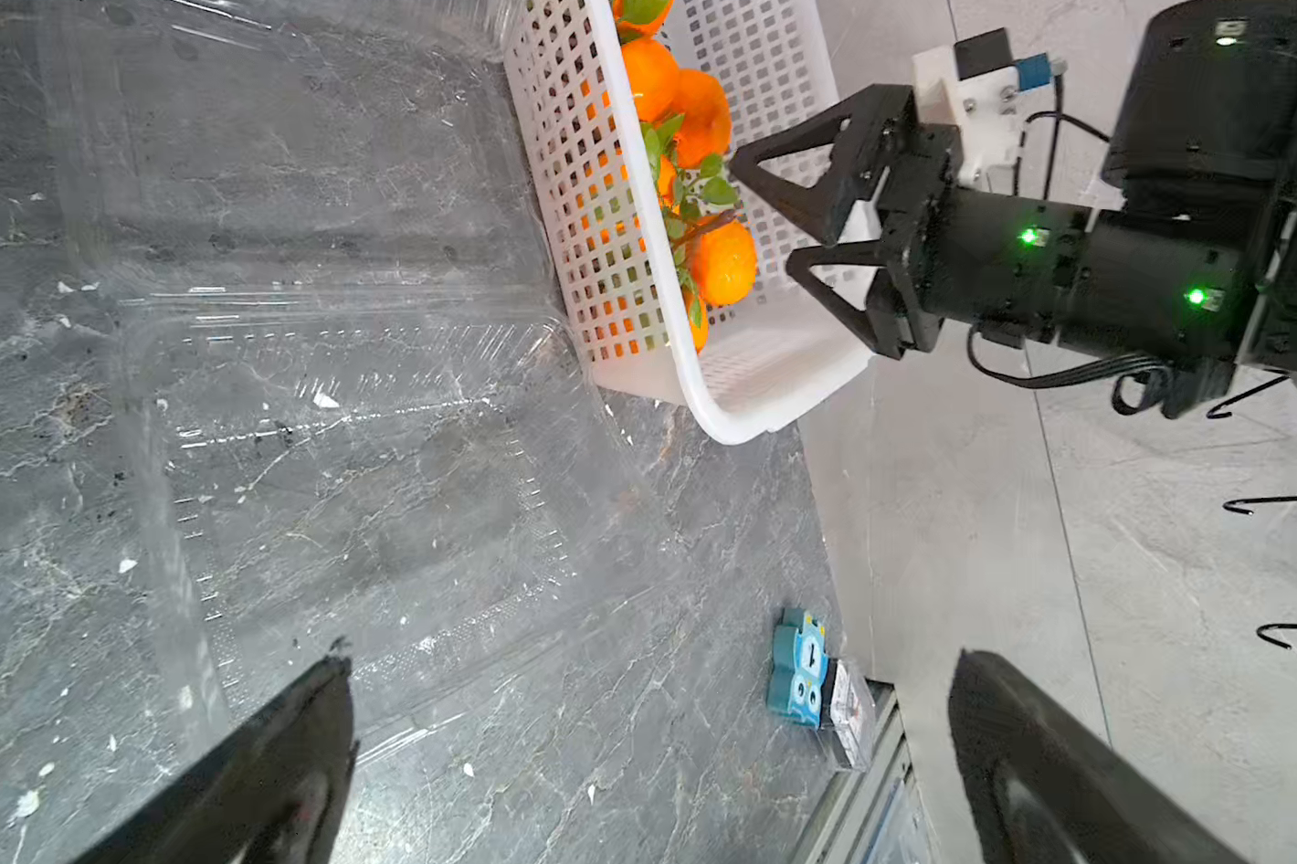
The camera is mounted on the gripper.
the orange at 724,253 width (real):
4.1 centimetres
